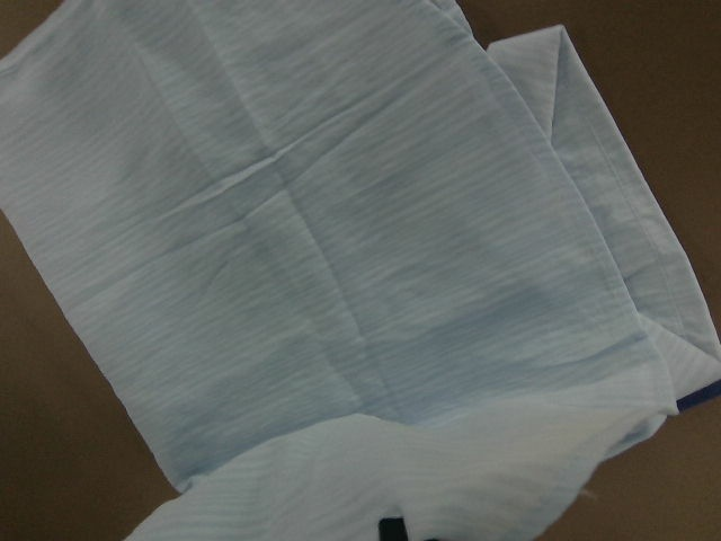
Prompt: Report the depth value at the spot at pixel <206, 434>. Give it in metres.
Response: It's about 0.376 metres away.

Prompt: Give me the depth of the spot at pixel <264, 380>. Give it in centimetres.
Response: 35.7 centimetres or so.

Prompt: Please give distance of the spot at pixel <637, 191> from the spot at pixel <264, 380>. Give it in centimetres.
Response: Roughly 25.7 centimetres.

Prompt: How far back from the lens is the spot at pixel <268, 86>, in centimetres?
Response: It's 31.4 centimetres away.

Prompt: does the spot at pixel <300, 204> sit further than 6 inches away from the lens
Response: Yep

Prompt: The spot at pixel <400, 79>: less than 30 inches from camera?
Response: Yep

